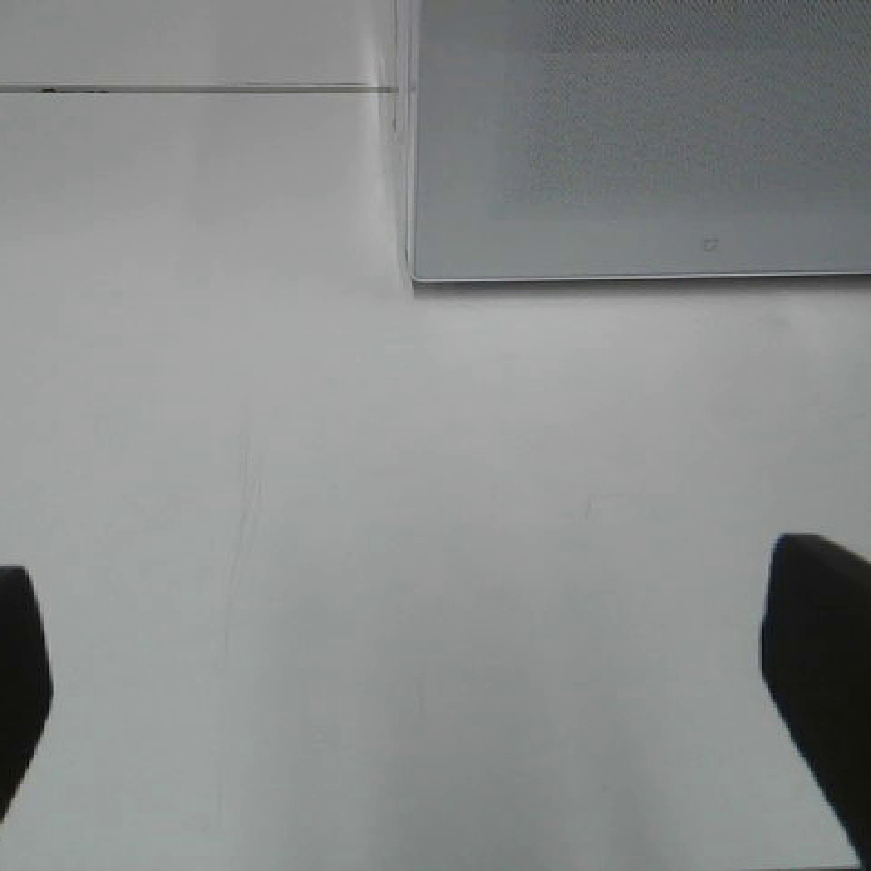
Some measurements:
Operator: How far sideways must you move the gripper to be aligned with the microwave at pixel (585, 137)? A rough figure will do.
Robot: right 9 centimeters
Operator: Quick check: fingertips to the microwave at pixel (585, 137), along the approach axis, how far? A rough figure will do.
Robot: 37 centimeters
